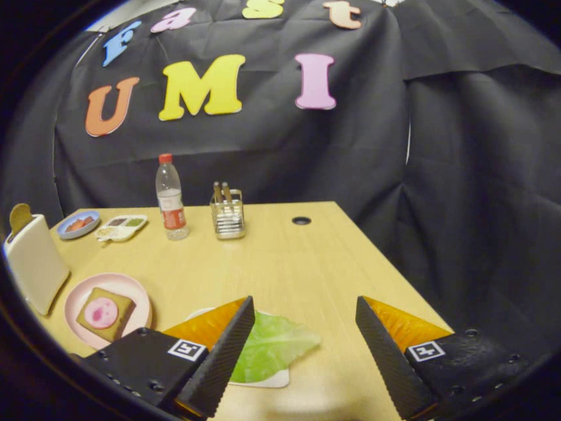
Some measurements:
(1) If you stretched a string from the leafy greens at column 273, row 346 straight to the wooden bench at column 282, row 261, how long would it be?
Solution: Roughly 22.1 centimeters
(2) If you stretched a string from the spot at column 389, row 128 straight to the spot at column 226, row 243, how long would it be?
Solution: Roughly 80.1 centimeters
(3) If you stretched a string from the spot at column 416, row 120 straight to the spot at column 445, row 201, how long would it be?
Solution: Roughly 40.6 centimeters
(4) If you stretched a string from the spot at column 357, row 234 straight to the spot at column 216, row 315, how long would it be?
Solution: Roughly 44.5 centimeters
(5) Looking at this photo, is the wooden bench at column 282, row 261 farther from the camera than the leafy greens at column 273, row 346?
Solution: Yes
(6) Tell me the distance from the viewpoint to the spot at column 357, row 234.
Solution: Roughly 49.5 centimeters
